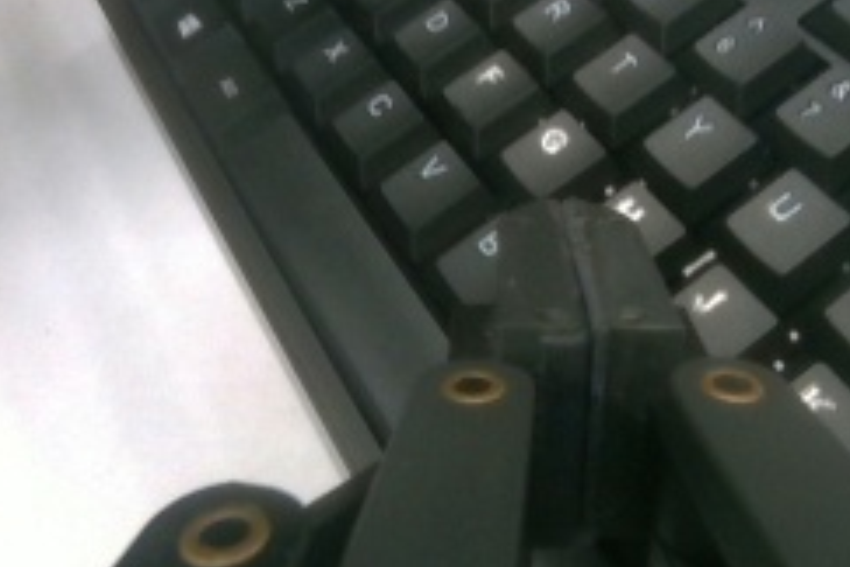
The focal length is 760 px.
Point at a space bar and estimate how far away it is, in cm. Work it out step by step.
Position in the image: (383, 337)
Edge pixels: (296, 289), (377, 241)
Span in pixels = sqrt((377 - 296)^2 + (289 - 241)^2) = 94 px
Physical span ≈ 1.6 cm
Depth = focal length * physical span / span in pixels = 760 * 1.6 / 94 = 12.9 cm
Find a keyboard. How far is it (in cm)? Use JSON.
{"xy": [515, 8], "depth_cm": 14.8}
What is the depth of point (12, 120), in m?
0.19
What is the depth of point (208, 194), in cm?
14.7
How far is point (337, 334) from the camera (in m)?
0.12
